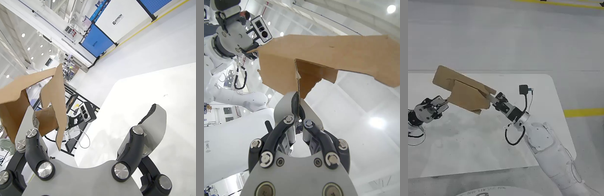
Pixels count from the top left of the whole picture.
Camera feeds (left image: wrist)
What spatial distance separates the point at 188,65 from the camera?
38.1 cm

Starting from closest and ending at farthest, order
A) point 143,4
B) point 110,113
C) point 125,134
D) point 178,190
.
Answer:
point 178,190 → point 125,134 → point 110,113 → point 143,4

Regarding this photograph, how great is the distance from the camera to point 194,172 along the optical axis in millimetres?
219

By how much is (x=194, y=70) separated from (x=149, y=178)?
0.422m

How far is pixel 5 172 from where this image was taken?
59mm

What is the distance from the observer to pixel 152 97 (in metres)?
0.435

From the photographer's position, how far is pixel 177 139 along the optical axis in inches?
11.22

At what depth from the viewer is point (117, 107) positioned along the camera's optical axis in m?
0.590

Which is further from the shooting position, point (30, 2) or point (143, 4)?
point (30, 2)

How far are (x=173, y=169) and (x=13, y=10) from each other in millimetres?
5183

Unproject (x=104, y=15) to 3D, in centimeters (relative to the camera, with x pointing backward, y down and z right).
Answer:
(-290.2, -229.1, 17.6)

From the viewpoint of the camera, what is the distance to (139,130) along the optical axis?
0.083 meters

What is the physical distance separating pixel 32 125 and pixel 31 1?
5.119 m

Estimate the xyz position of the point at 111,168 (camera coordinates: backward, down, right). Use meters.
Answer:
(-0.061, 0.042, 0.008)

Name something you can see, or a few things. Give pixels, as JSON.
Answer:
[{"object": "floor", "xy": [171, 42]}]

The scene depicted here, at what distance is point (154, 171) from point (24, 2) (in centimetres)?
517.9

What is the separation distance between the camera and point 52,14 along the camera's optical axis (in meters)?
3.672

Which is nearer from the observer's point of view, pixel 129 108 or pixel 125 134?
pixel 125 134
